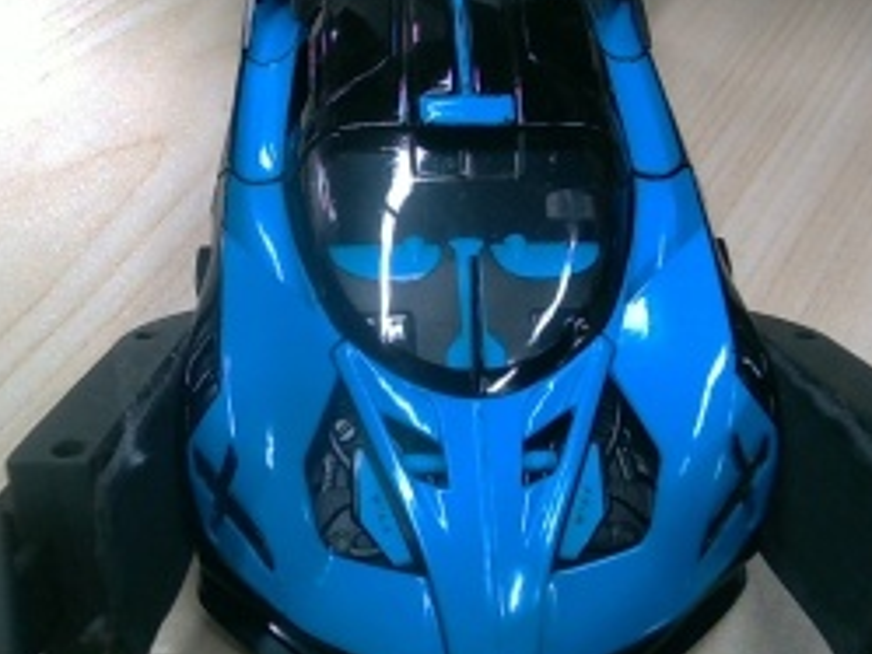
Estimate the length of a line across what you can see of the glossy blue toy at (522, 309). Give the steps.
True span ≈ 5.8 cm
Opposite edges: (201, 309), (744, 309)
Apparent span = 744 − 201 = 543 px
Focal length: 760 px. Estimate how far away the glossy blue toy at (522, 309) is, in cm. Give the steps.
Distance = focal length × true span ÷ apparent span = 760 × 5.8 ÷ 543 = 8.1 cm
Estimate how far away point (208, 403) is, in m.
0.076
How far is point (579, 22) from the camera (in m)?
0.094
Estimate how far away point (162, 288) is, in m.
0.120
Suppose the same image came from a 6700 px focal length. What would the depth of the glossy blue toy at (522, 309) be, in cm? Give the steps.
Distance = focal length × true span ÷ apparent span = 6700 × 5.8 ÷ 543 = 71.6 cm
